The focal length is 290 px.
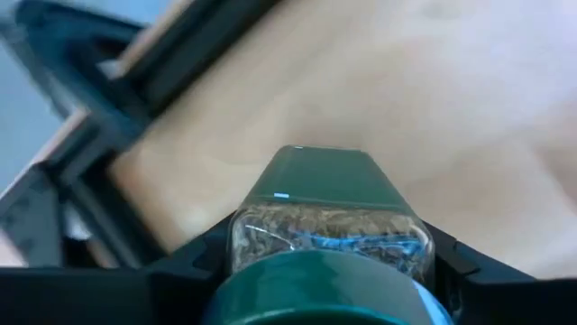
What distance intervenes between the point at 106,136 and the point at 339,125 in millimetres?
121

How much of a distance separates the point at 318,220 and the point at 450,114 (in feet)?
0.30

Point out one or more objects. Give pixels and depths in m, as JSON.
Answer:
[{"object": "green-lidded jar", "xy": [329, 244], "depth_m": 0.064}]

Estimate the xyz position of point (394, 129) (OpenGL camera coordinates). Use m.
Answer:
(0.046, 0.016, -0.131)

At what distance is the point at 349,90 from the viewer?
0.13 metres

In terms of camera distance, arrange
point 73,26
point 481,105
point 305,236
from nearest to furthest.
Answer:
point 305,236, point 481,105, point 73,26

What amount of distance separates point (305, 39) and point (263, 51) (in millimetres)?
20

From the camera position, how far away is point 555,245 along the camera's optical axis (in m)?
0.12

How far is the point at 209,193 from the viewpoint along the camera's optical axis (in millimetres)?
163

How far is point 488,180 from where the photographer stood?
0.13 metres

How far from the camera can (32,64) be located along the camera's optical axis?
12.2 centimetres

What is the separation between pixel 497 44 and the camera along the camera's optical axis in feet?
0.37

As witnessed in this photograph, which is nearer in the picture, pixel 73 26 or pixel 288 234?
pixel 288 234

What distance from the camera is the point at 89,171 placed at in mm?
167

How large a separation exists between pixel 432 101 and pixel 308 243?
0.307ft

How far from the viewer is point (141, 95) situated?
142 mm

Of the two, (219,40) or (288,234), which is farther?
(219,40)

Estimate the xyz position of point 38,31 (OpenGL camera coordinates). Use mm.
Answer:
(-111, 59, -127)
